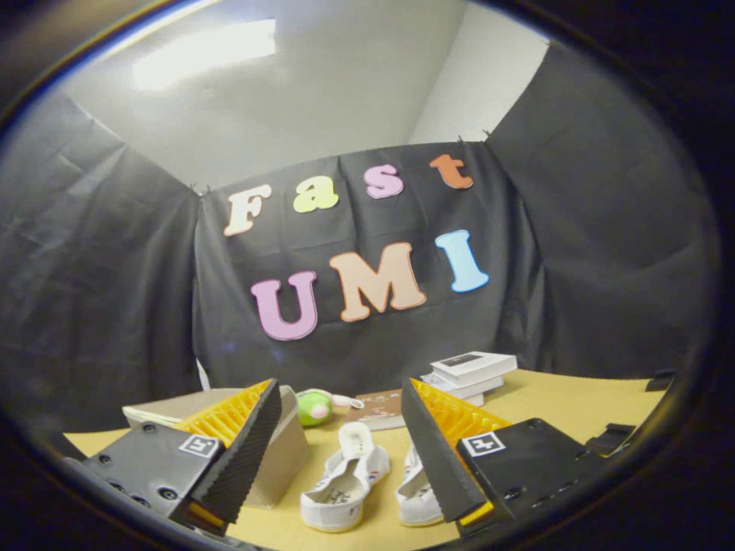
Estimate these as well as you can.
how much behind point (190, 238) is point (308, 131)
[millimeters] Digits only.
311
I need the actual distance from point (519, 414) to point (436, 227), not the on-screen one. [millimeters] Digits only.
968
What's the camera depth reading for point (422, 278) in millimeters? Digits only.
1069
depth from camera for point (436, 227)
[millimeters] Digits only.
1145
Which is the more faraway one, point (519, 414) or point (454, 185)?
point (454, 185)
Distance of point (439, 233) from the lens in millimeters? Digits only.
1134
